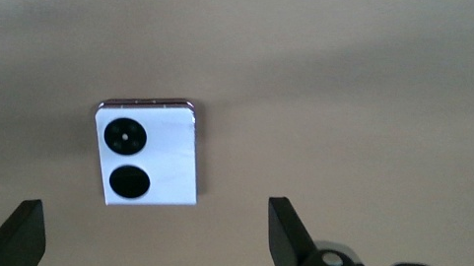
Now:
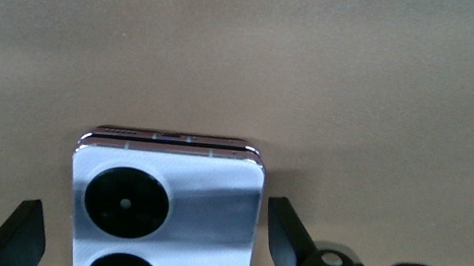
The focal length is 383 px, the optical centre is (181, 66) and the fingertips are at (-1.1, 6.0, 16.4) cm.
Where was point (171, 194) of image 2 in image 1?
[147, 130]
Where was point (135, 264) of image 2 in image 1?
[134, 170]
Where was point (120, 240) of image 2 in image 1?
[124, 157]
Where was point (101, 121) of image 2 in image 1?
[108, 96]
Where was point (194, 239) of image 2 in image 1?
[163, 153]
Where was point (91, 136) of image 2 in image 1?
[103, 105]
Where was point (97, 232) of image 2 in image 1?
[112, 154]
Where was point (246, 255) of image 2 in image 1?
[192, 159]
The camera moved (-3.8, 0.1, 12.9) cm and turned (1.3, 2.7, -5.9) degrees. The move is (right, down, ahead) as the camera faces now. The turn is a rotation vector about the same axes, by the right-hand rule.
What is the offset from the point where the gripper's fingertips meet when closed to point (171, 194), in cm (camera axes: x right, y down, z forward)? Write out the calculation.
Same point in image 1: (147, 130)
Lens distortion: small
With the camera's turn undone = (147, 130) rotated by (-1.3, -2.7, 5.9) degrees = (122, 135)
Shift in y = 135 - 194 = -59 px
Pixels from centre = 135 - 66 = 69 px
Depth = (focal length × move down - pixels from centre × move ahead) / shift = (383 × 0.1 - 69 × 12.9) / (-59) = (38.3 - 890.1) / (-59) = -851.8 / (-59) = 14.4 cm
Right of the camera = (x - centre x) × depth / focal length = (171 - 181) × 14.4 / 383 = -0.4 cm
Down from the camera = (y - centre y) × depth / focal length = (194 - 66) × 14.4 / 383 = 4.8 cm
From the fingertips = (right, down, depth) - fingertips = (-0.4, 4.8, 14.4) - (-1.1, 6.0, 16.4) = (0.7, -1.2, -2.0) cm
Is that point where the fingertips would close? maybe
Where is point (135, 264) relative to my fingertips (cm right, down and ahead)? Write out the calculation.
Same point in image 1: (134, 170)
Lens distortion: small
With the camera's turn undone = (134, 170) rotated by (-1.3, -2.7, 5.9) degrees = (104, 174)
Shift in y = 174 - 264 = -90 px
Pixels from centre = 174 - 66 = 108 px
Depth = (focal length × move down - pixels from centre × move ahead) / shift = (383 × 0.1 - 108 × 12.9) / (-90) = (38.3 - 1393.2) / (-90) = -1354.9 / (-90) = 15.1 cm
Right of the camera = (x - centre x) × depth / focal length = (135 - 181) × 15.1 / 383 = -1.8 cm
Down from the camera = (y - centre y) × depth / focal length = (264 - 66) × 15.1 / 383 = 7.8 cm
From the fingertips = (right, down, depth) - fingertips = (-1.8, 7.8, 15.1) - (-1.1, 6.0, 16.4) = (-0.7, 1.8, -1.3) cm
Is that point where the fingertips would close? maybe
